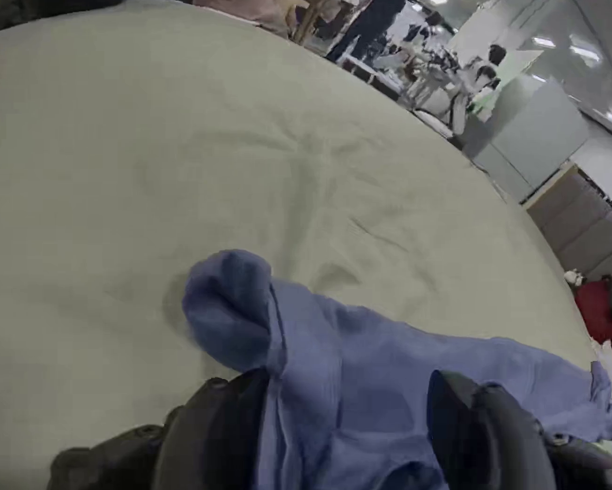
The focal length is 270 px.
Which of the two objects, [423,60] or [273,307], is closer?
[273,307]

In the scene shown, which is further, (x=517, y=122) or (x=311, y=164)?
(x=517, y=122)

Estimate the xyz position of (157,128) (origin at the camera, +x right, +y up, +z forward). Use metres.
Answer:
(-0.117, 0.088, 0.176)

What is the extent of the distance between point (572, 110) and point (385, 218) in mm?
3682

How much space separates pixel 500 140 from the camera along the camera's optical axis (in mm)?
2397

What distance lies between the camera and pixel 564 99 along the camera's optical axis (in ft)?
5.68

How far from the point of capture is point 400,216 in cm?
25.3

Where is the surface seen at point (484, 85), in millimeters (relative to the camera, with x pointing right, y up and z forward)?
(1757, 1733, 2035)

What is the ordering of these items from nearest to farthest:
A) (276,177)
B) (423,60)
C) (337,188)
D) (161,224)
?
(161,224)
(276,177)
(337,188)
(423,60)

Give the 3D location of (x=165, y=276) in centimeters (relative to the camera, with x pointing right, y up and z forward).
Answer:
(-6.6, -1.3, 11.5)

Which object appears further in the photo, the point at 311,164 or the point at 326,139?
the point at 326,139

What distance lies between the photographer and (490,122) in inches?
102.08

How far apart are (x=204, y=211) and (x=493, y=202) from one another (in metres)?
0.75

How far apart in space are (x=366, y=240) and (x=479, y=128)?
3719 mm

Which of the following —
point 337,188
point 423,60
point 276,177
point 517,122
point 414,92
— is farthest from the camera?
point 414,92

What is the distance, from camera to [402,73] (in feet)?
10.07

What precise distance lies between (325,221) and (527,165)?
361.7cm

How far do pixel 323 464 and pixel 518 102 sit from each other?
3686 millimetres

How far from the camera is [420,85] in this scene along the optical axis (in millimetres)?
3042

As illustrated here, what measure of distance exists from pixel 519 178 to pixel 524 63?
163.7 cm

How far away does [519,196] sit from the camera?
2.69m

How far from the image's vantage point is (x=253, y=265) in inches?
4.42

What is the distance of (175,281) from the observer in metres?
0.12
